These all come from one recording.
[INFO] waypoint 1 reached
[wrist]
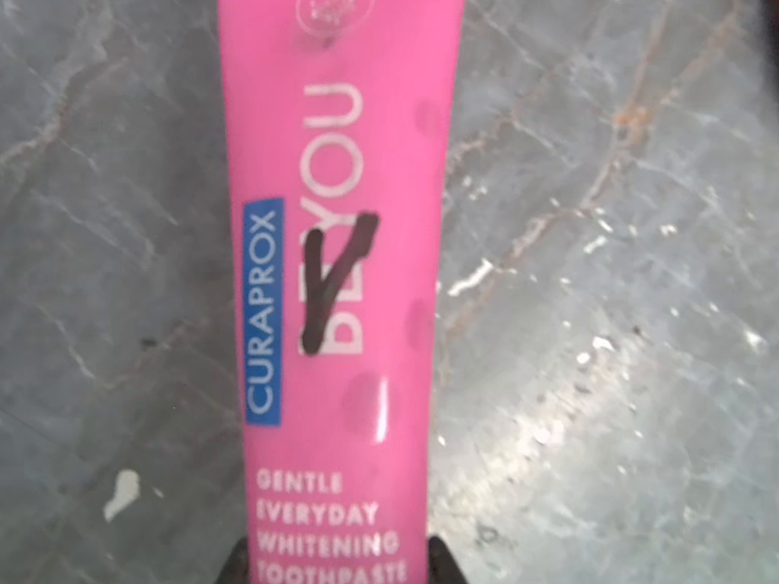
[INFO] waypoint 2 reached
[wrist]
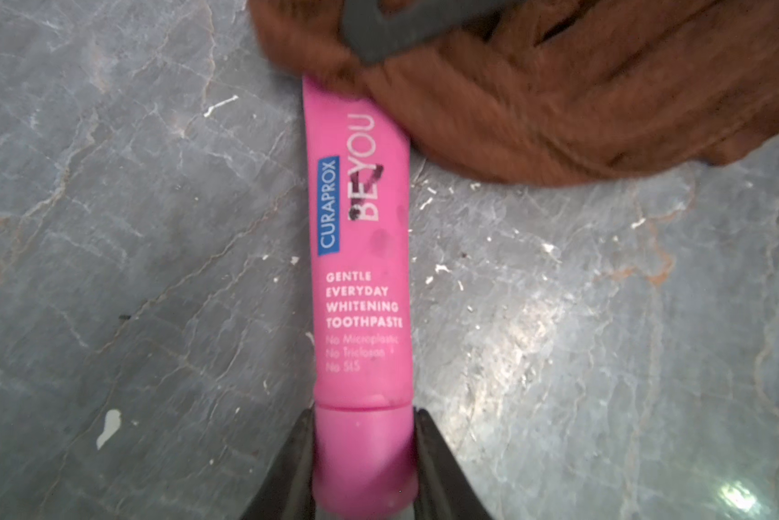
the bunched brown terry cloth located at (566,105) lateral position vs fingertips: Right by 3 inches
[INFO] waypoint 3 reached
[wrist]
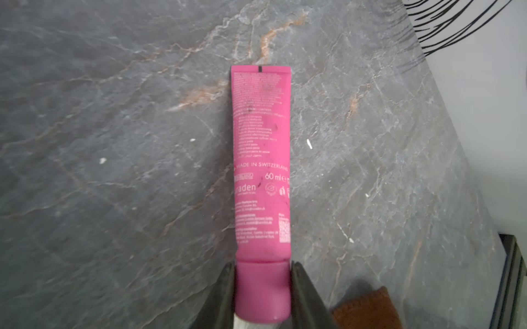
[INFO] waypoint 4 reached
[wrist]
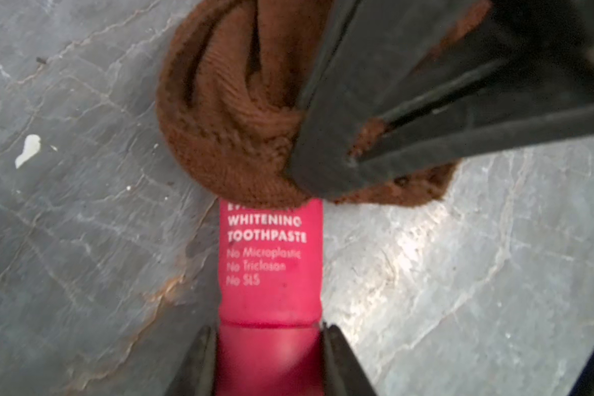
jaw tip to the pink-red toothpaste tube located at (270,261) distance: 1 inch
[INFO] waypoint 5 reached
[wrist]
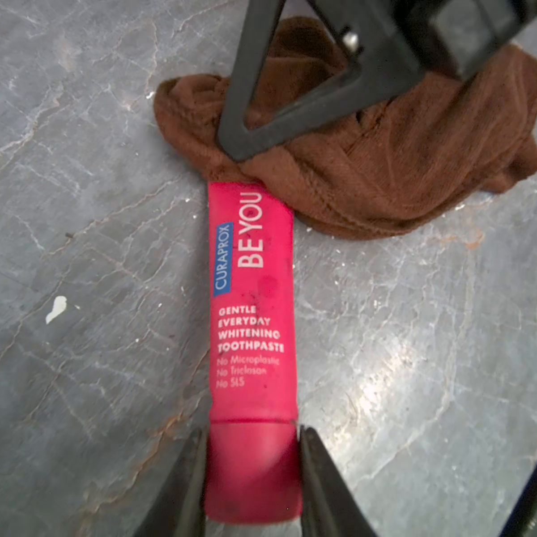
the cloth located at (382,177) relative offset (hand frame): Right by 2 inches, up by 2 inches, forward by 3 inches
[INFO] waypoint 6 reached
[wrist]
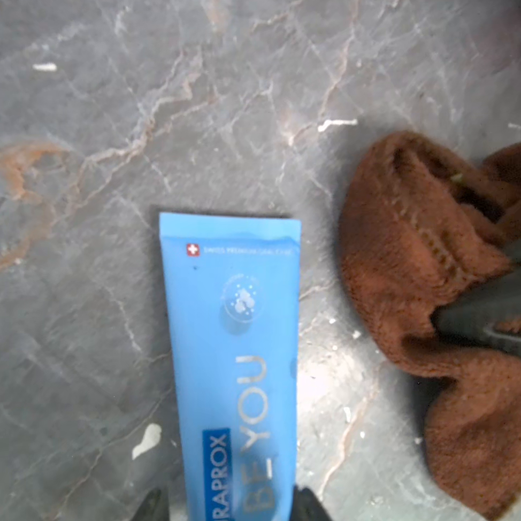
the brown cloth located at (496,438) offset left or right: Right by 4 inches
